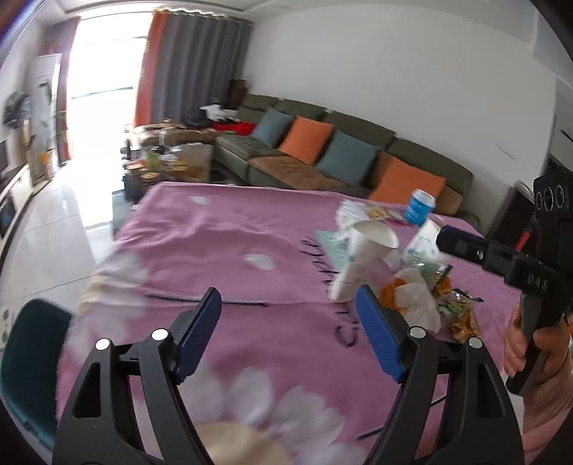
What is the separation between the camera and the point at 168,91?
93.51 inches

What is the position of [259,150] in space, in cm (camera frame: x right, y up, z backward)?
(-25.0, 68.5, -178.6)

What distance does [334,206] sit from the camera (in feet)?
1.324

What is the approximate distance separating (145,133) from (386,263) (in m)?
2.375

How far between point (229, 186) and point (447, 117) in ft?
5.651

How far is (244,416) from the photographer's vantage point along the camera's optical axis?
10.9 centimetres

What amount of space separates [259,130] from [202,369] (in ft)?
7.385

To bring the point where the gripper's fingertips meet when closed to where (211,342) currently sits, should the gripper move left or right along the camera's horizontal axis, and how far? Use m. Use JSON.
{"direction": "left", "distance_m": 0.062}

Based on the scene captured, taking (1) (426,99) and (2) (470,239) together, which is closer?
(2) (470,239)

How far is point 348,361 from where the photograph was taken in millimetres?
162

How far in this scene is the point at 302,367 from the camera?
15.2 cm

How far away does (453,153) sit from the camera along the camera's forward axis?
1230 millimetres

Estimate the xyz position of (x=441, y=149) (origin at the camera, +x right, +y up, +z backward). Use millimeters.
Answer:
(1163, 621, -1301)

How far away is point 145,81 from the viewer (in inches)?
79.92

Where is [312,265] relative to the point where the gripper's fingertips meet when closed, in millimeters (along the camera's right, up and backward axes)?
(29, -6, -128)

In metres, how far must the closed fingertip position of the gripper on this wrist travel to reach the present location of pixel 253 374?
0.078

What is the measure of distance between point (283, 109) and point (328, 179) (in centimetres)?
116.4

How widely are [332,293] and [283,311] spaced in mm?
59

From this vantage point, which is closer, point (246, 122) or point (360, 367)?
point (360, 367)

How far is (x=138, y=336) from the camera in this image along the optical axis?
0.133m

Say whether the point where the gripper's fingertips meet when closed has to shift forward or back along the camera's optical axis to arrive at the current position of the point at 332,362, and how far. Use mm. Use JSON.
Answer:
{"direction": "forward", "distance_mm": 29}

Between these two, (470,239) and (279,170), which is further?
(279,170)

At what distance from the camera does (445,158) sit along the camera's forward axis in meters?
1.220

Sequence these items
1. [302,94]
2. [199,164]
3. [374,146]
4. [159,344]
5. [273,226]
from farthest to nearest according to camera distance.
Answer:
[302,94] → [374,146] → [199,164] → [273,226] → [159,344]

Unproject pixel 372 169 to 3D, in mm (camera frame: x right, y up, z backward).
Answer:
(613, 450, -1482)

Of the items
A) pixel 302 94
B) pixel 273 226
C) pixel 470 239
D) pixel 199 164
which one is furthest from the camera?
pixel 302 94

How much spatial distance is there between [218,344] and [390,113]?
1982mm
